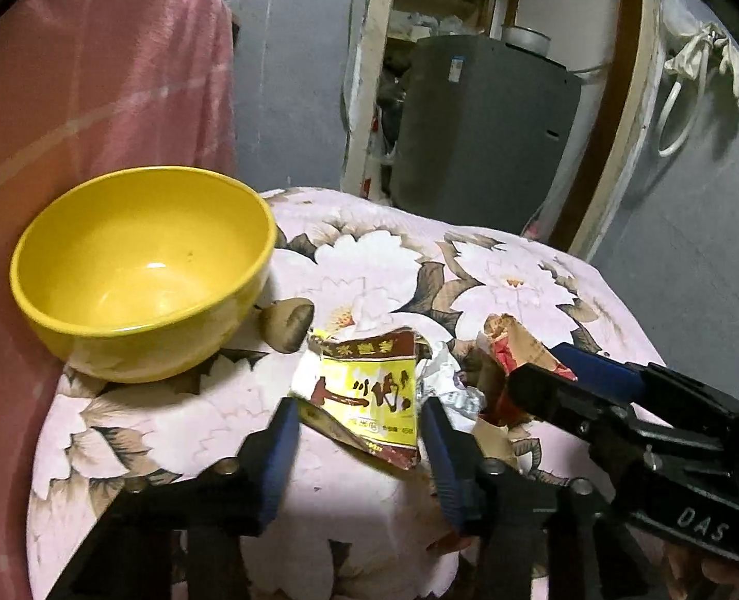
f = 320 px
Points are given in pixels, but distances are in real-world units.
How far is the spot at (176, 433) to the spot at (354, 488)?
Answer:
About 8.0 centimeters.
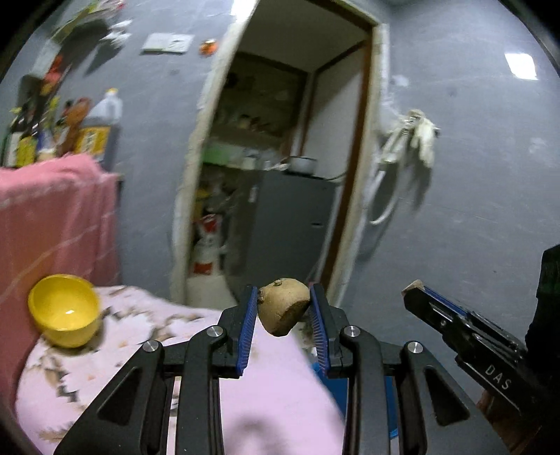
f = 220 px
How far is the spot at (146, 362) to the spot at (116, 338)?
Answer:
About 30.8 centimeters.
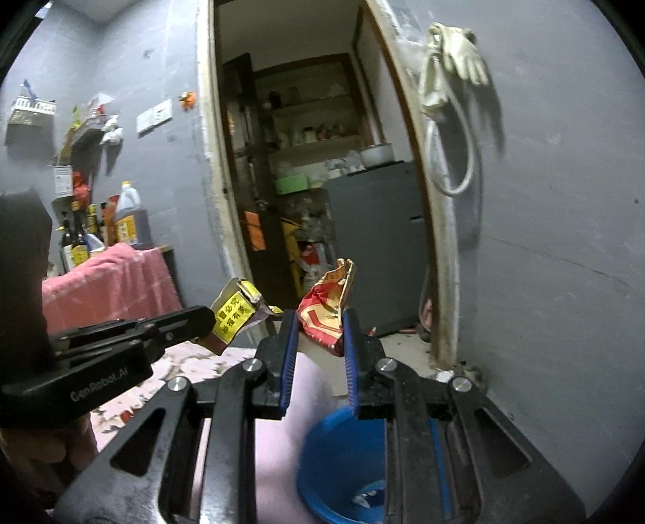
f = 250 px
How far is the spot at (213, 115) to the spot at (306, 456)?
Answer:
About 94.3 centimeters.
